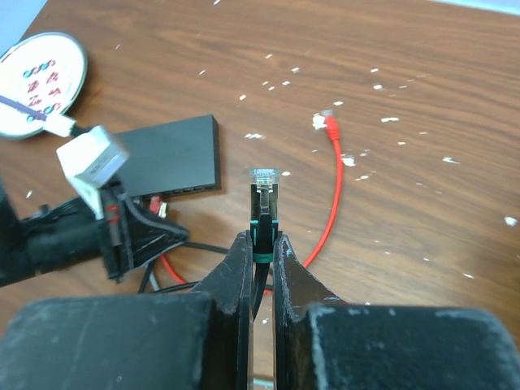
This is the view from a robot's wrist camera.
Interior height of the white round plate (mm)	13 mm
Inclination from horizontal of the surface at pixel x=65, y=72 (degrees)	8°
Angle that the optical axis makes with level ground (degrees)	69°
